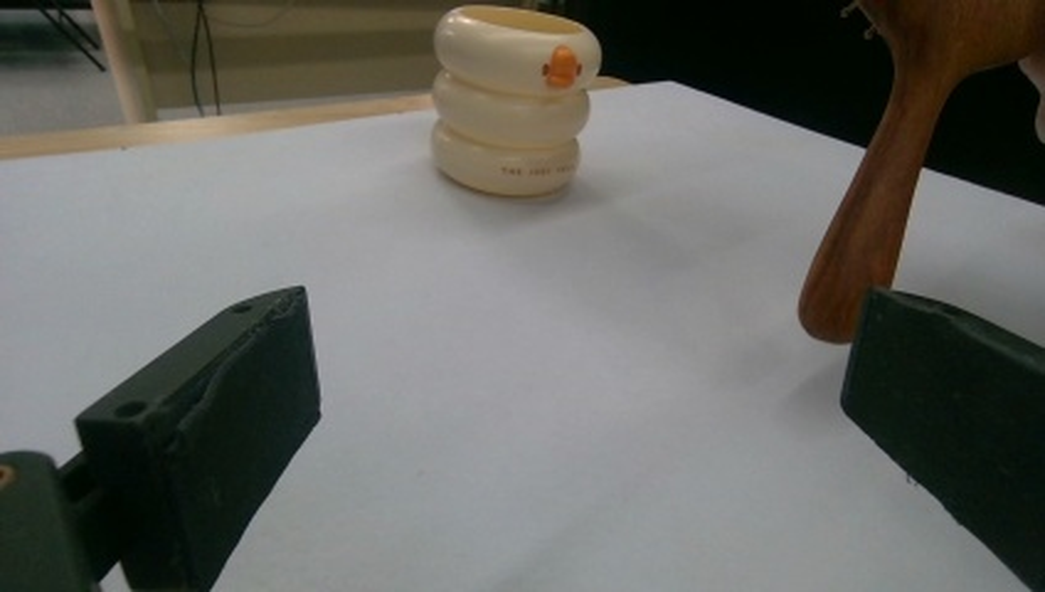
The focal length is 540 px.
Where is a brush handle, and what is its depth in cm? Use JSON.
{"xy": [876, 210], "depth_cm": 19.0}
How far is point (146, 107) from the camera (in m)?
1.32
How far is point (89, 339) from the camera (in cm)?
20.5
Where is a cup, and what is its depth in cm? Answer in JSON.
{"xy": [518, 97], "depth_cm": 31.4}
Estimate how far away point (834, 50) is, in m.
0.69
